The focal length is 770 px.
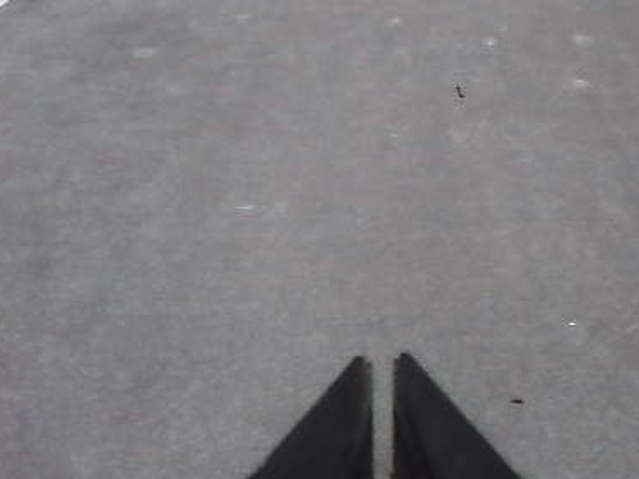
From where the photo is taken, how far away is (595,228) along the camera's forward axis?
35.0 centimetres

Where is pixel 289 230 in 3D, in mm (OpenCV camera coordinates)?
(-14, -4, 363)

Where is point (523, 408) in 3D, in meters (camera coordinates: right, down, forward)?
(0.071, 0.058, 0.268)

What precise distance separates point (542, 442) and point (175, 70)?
357mm

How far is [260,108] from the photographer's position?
465 millimetres

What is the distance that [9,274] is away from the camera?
1.144 ft

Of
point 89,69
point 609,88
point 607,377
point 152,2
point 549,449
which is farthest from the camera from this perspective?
point 152,2

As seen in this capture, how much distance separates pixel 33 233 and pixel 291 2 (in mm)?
322

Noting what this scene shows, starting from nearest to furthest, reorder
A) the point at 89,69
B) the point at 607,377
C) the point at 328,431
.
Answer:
the point at 328,431, the point at 607,377, the point at 89,69

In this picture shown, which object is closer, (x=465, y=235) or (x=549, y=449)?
(x=549, y=449)

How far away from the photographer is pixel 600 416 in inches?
10.35

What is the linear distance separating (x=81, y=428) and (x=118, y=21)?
15.60 inches

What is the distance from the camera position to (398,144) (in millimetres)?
422

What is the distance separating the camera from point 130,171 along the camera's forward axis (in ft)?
1.35

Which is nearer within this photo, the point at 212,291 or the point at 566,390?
the point at 566,390

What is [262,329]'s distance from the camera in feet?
1.02

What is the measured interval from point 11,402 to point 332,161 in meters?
0.19

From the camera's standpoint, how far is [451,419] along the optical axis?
0.10 metres

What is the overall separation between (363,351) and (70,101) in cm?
28.1

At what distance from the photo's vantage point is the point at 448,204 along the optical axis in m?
0.37

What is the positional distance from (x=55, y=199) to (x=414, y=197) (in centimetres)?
17.7

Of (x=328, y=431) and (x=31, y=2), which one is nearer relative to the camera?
(x=328, y=431)

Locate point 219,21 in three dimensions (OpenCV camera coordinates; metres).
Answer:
(-0.075, -0.165, 0.586)
